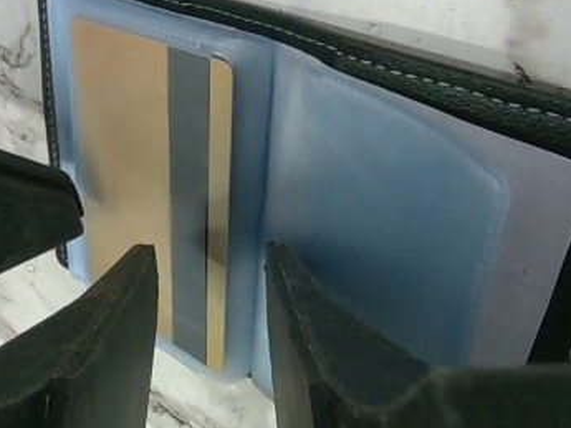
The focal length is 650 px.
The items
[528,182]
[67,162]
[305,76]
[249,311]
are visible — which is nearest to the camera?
[528,182]

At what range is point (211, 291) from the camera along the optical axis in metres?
0.165

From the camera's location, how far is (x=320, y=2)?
0.128 meters

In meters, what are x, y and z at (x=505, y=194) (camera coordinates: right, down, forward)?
(0.037, -0.004, 0.112)

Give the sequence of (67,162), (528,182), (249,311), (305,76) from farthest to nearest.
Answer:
(67,162) → (249,311) → (305,76) → (528,182)

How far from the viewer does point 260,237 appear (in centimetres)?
15.4

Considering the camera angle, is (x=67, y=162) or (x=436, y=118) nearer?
(x=436, y=118)

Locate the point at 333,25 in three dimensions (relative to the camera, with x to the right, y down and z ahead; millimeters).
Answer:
(10, -38, 129)

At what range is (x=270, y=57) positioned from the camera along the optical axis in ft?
0.438

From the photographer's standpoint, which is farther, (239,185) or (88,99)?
(88,99)

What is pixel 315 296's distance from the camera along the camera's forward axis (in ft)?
0.352

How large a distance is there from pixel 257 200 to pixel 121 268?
3.9cm

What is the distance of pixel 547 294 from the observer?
0.376ft

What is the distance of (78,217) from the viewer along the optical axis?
167 millimetres

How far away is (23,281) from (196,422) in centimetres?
9.9

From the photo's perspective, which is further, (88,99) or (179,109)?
(88,99)

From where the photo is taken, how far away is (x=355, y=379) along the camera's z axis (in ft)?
0.244

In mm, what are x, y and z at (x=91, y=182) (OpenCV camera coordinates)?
(-56, -9, 183)

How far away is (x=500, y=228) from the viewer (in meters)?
0.115

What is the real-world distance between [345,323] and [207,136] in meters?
0.064

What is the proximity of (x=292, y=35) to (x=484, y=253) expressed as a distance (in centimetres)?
5.7
